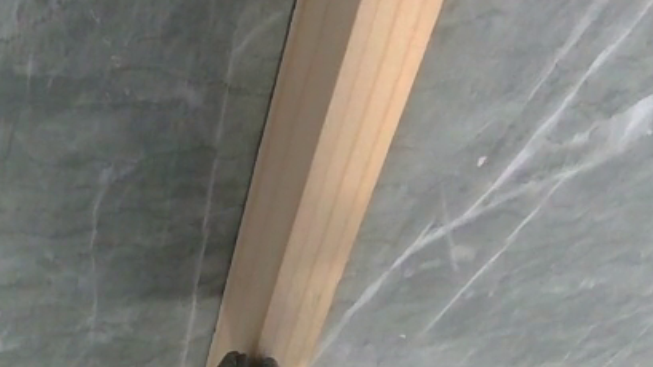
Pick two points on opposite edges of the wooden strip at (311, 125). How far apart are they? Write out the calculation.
True span ≈ 2.3 cm
Edges: (270, 111), (386, 152)
Span in pixels = √((386 - 270)² + (152 - 111)²) = 123 px
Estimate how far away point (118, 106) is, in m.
0.121
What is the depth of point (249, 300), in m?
0.151
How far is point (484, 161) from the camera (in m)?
0.164
